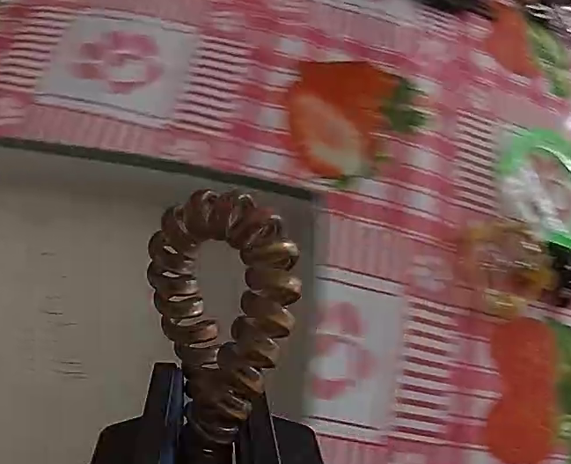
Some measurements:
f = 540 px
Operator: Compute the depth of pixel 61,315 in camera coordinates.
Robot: 20.6 cm.
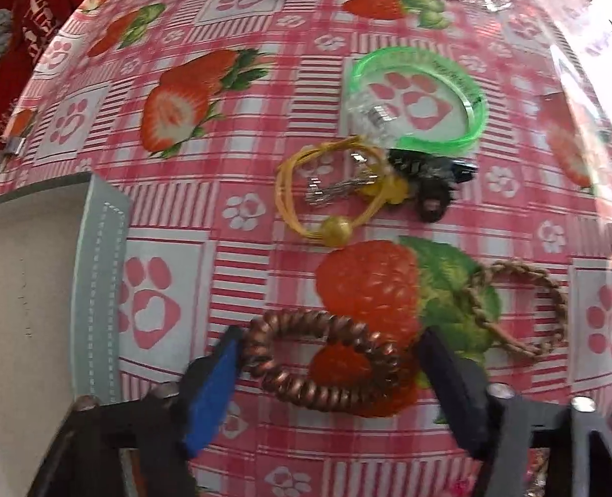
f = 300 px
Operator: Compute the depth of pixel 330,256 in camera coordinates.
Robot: 13.0 cm.
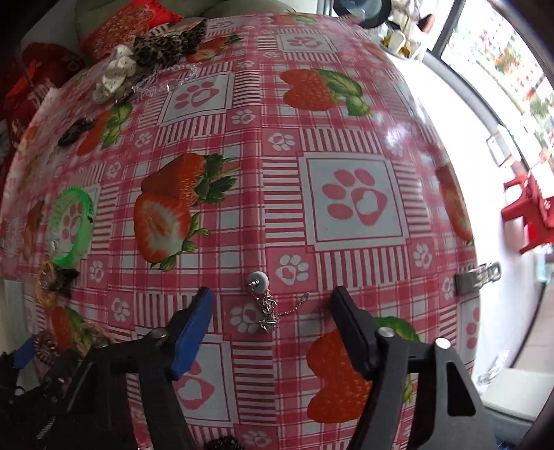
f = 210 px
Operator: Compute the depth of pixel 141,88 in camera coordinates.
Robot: 17.6 cm.
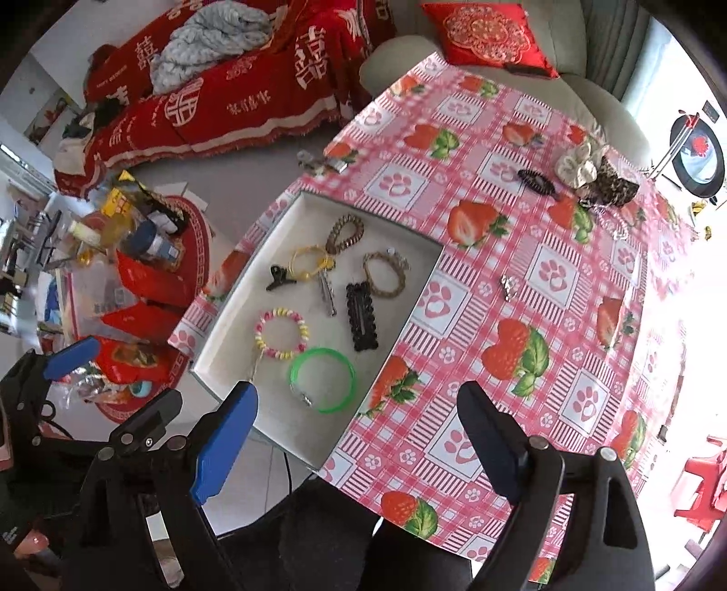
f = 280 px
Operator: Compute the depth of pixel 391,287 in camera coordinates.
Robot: 33.2 cm.
